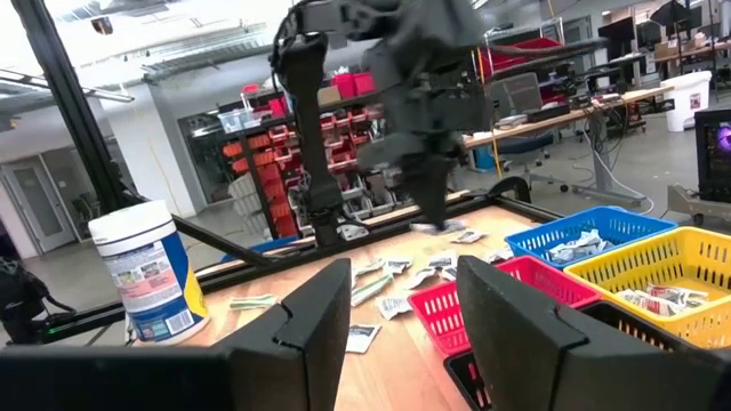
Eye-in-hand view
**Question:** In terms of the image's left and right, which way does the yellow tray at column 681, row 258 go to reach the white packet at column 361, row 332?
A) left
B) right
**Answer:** A

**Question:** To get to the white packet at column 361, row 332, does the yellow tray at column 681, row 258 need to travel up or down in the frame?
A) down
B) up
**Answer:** A

